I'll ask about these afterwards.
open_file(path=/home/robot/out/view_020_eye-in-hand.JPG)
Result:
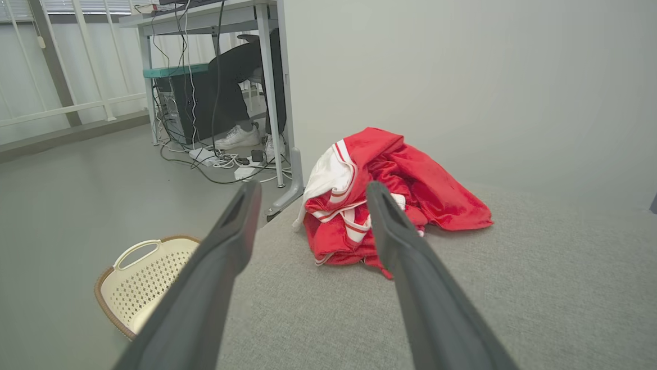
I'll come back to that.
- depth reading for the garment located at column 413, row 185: 36.5 centimetres.
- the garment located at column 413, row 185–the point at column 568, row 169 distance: 52.3 centimetres.
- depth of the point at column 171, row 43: 181.3 centimetres.
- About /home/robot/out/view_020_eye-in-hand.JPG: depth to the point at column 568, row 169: 63.3 centimetres.
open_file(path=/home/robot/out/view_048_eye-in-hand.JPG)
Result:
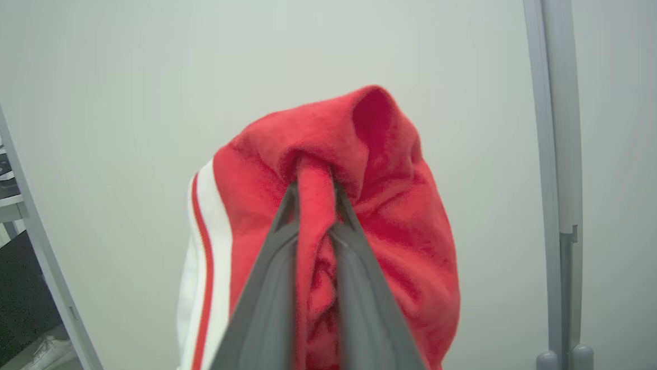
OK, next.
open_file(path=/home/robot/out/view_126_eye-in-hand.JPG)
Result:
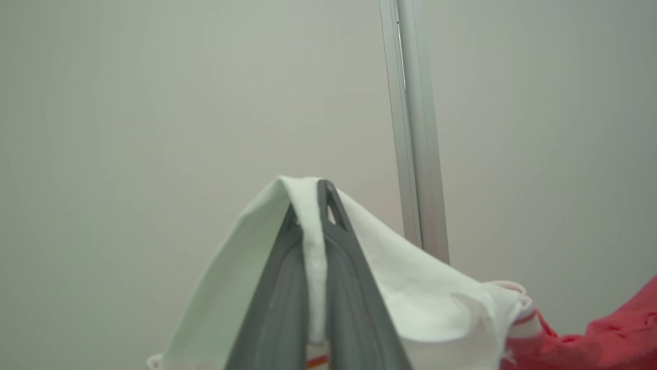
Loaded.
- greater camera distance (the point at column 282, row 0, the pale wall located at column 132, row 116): The point at column 282, row 0.
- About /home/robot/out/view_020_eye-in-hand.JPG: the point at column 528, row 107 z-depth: 62.3 centimetres.
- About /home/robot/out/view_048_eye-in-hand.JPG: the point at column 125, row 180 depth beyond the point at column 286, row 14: 8.0 centimetres.
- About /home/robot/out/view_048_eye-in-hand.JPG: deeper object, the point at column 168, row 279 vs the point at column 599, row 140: The point at column 168, row 279.
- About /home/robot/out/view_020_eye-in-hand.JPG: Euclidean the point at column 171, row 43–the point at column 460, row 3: 193.5 centimetres.
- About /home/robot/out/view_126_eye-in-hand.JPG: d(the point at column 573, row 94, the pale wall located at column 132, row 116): 69.5 centimetres.
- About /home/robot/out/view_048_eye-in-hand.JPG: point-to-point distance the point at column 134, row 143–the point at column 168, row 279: 28.3 centimetres.
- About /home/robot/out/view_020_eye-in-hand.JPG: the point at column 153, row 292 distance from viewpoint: 69.5 centimetres.
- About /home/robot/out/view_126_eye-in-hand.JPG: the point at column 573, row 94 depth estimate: 47.3 centimetres.
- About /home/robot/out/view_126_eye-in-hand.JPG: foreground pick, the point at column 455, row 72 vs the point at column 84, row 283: The point at column 84, row 283.
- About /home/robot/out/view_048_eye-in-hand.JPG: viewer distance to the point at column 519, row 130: 44.3 centimetres.
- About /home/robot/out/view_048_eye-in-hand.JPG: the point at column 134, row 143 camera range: 49.5 centimetres.
